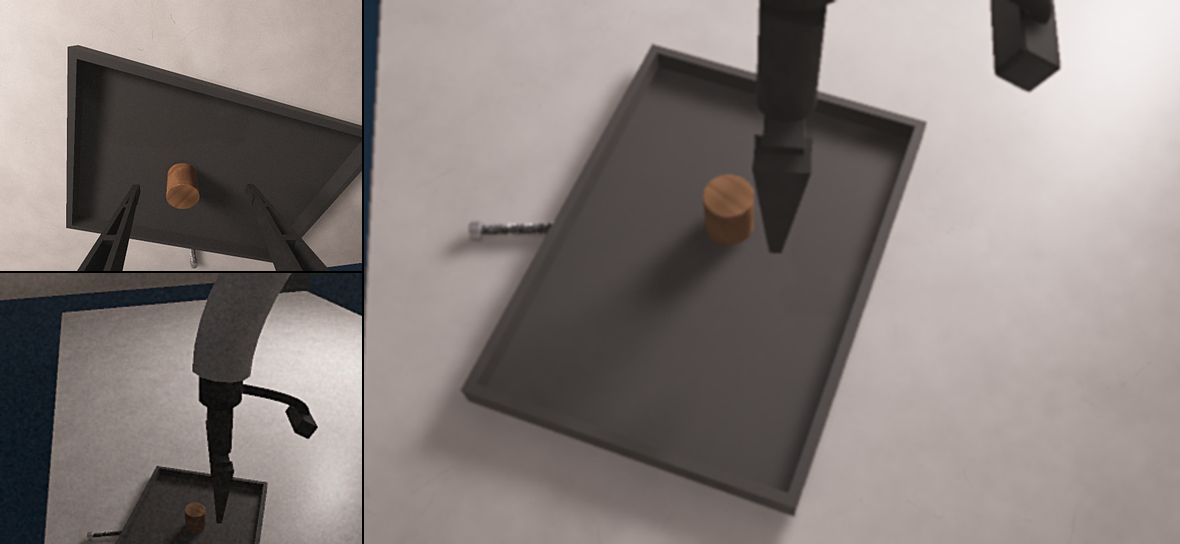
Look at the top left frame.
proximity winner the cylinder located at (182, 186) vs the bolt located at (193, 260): the cylinder
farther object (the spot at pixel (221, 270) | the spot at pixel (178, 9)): the spot at pixel (221, 270)
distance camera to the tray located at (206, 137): 208 mm
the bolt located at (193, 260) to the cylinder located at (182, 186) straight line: 174 mm
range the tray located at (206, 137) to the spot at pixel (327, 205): 165 mm
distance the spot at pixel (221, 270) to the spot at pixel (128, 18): 371 mm
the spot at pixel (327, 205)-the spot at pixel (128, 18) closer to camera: the spot at pixel (128, 18)
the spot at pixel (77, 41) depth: 168 mm
